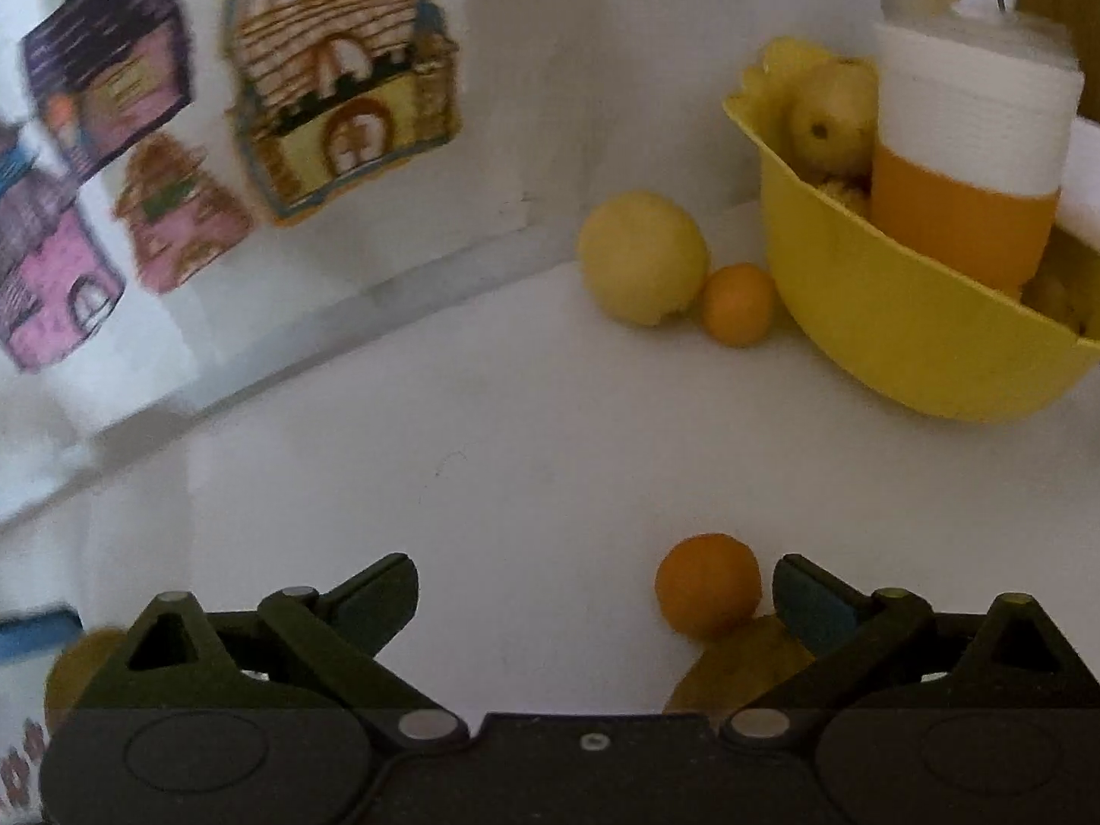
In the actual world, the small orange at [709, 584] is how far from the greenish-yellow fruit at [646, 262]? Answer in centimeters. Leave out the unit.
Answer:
12.6
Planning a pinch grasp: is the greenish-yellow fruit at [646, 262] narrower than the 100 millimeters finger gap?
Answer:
yes
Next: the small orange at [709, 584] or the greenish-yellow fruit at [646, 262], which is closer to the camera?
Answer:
small orange
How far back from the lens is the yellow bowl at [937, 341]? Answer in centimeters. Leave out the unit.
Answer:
16.4
